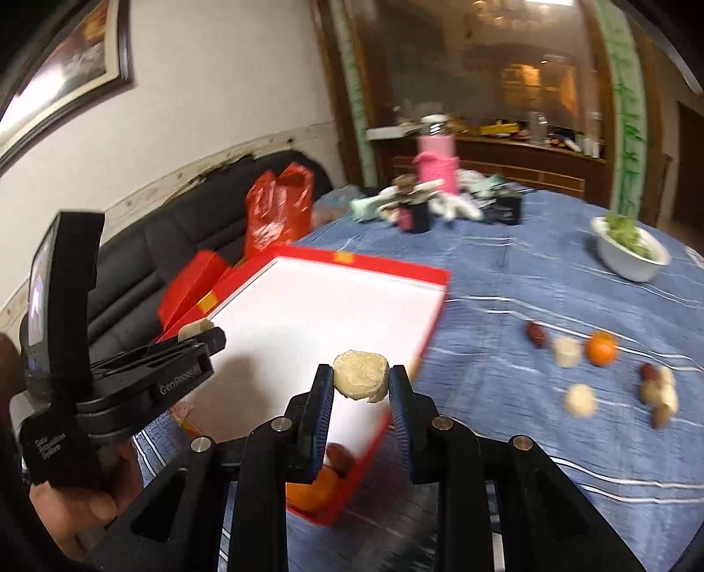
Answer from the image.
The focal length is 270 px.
Q1. Checking: how far is the pale round fruit slice at (361,380) from the point at (215,136)?
1. 2706 mm
2. 1521 mm
A1. 2

Q2. Report the point-to-point distance between the point at (510,354) and the blue-checked worktop at (528,273).
1. 295 mm
2. 142 mm
A2. 2

Q3. What depth does the camera see the pale round fruit slice at (361,380) at?
1. 52 mm
2. 111 mm
A3. 2

Q4. How far does the blue-checked worktop at (528,273) lie from the point of view of this shot?
1. 425 mm
2. 289 mm
A4. 2

